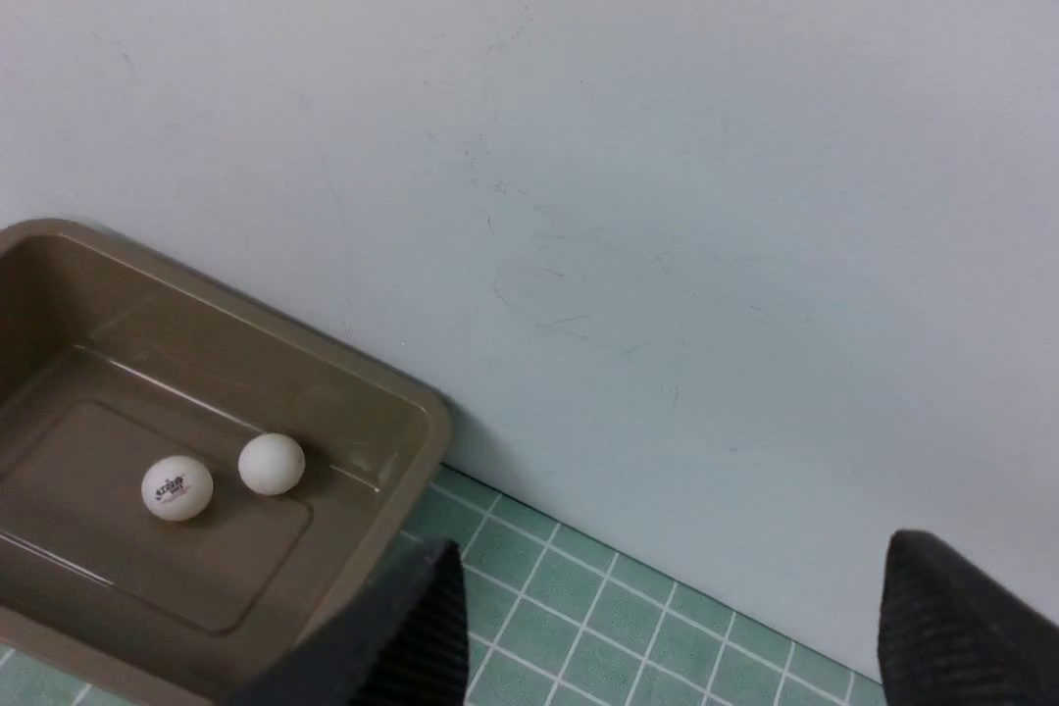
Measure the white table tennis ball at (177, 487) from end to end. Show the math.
True size ≈ 4.0 cm
Opposite edges: (177, 456), (177, 521)
Size in pixels = 521 − 456 = 65 px
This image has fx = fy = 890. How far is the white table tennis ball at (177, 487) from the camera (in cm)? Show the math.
Distance = focal length × true size ÷ size in pixels = 890 × 4.0 ÷ 65 = 54.8 cm
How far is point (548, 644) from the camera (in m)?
0.599
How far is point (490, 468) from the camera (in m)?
0.636
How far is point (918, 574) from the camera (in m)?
0.104
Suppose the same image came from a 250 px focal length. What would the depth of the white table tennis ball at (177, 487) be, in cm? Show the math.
Distance = focal length × true size ÷ size in pixels = 250 × 4.0 ÷ 65 = 15.4 cm
